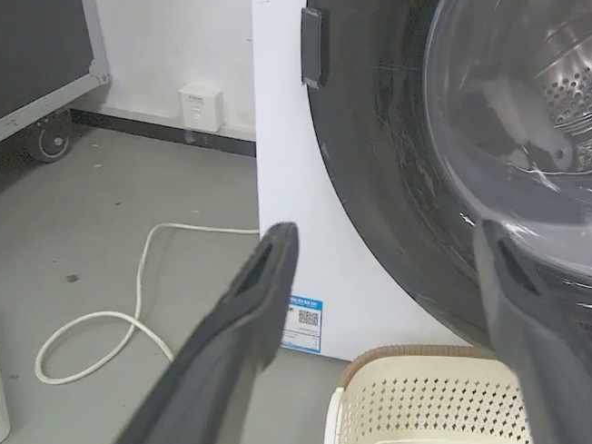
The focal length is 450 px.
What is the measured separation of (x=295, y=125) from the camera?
442 millimetres

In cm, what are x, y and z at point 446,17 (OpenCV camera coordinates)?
(12.2, -17.0, 34.6)

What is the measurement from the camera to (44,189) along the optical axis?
109.2 centimetres

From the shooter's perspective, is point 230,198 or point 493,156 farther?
point 230,198

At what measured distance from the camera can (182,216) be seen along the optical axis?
99.1 centimetres

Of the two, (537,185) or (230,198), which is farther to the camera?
(230,198)

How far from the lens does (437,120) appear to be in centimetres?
39.9

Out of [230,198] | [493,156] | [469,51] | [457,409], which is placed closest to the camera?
[469,51]

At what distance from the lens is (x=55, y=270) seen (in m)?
0.875

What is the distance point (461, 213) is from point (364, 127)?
0.425 feet

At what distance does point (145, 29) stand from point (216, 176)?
1.224 feet

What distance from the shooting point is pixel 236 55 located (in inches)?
41.56

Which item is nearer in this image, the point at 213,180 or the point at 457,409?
the point at 457,409

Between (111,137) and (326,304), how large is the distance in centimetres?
94.3

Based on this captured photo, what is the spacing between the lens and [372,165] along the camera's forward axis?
1.338 feet

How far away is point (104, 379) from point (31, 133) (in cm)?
68.3

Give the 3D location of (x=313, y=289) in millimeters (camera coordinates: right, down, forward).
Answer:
(23, 86, 575)

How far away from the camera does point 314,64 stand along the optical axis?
36.4cm

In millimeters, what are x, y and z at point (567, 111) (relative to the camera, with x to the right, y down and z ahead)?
(254, -105, 375)

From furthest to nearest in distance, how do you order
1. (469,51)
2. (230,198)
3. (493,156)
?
(230,198) → (493,156) → (469,51)

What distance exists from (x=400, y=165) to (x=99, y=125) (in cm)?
112.2

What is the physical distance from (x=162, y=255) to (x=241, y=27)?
0.519 metres

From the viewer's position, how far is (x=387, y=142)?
0.396 meters
